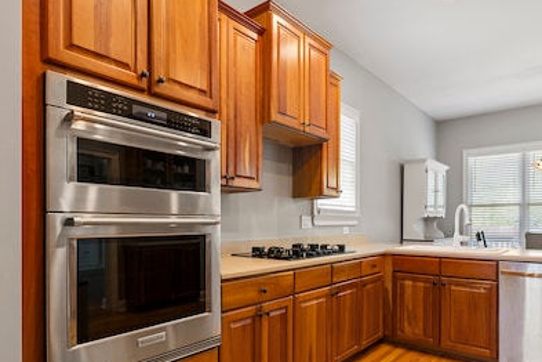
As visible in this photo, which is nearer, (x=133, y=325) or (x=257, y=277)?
(x=133, y=325)

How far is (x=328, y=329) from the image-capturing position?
2.45 meters

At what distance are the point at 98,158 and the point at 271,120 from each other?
4.50 feet

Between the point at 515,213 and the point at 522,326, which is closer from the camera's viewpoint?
the point at 522,326

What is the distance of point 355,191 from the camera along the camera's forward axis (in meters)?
4.20

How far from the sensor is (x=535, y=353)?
2497mm

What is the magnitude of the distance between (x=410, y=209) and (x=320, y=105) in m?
2.89

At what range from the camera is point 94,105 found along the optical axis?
4.53ft

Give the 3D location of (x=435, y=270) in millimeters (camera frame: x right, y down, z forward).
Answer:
(1383, 759, 3010)

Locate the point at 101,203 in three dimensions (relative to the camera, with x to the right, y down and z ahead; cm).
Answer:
(-61, 9, 134)

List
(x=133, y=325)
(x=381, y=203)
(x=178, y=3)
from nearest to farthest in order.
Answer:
1. (x=133, y=325)
2. (x=178, y=3)
3. (x=381, y=203)

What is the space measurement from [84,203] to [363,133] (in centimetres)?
375

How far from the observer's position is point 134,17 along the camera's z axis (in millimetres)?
1578

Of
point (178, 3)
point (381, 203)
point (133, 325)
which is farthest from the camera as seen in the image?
point (381, 203)

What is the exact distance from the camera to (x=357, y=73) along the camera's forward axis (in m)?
4.58

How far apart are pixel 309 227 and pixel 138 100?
88.9 inches

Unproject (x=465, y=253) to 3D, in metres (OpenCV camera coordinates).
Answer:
(1.57, 0.60, 2.90)

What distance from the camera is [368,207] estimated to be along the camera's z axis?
4.52m

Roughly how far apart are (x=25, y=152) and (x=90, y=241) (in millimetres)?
347

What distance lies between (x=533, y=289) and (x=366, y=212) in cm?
206

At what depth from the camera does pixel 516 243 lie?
19.2 ft

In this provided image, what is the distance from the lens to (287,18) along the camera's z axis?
9.12 feet

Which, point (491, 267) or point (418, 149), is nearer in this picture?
point (491, 267)
